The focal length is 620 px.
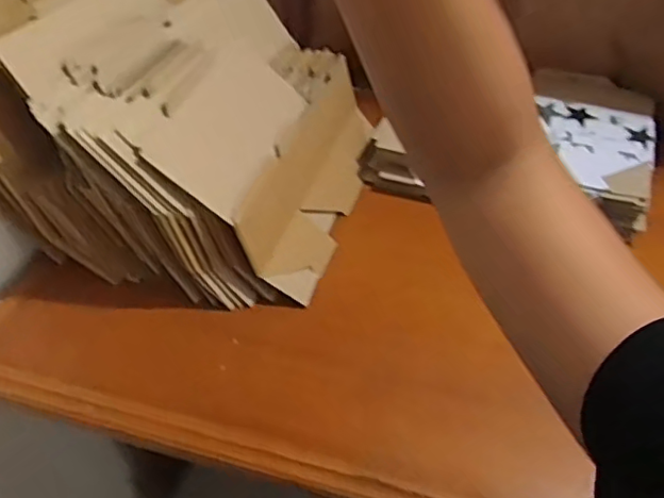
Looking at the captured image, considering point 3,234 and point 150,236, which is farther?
point 3,234

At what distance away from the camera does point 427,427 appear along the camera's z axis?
2.464 feet

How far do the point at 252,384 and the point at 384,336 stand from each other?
178 mm

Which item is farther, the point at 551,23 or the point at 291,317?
the point at 551,23

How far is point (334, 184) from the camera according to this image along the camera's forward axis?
3.266ft

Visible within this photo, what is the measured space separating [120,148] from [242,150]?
6.18 inches

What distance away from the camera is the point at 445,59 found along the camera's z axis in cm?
26.0

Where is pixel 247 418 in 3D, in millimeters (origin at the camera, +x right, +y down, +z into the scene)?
(-102, 208, 778)

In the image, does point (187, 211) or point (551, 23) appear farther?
point (551, 23)

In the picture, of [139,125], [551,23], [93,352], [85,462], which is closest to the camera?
[139,125]

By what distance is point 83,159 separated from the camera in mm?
747

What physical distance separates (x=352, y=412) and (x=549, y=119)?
1.925 feet

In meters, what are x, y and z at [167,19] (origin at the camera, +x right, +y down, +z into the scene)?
(-0.227, -0.318, 0.870)

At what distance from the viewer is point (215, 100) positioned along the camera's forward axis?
822mm

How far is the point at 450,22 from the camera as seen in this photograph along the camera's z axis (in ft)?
0.810

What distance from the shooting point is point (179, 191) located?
0.765 m

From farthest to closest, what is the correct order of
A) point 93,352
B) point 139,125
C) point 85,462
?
1. point 85,462
2. point 93,352
3. point 139,125

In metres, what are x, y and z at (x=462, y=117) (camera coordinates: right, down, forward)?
(0.060, -0.060, 0.278)

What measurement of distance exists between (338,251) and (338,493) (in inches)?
14.09

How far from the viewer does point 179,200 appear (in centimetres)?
77.0

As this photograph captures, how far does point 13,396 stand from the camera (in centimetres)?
82.6

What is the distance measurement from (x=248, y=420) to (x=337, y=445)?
0.114m

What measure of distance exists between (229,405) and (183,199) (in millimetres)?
262
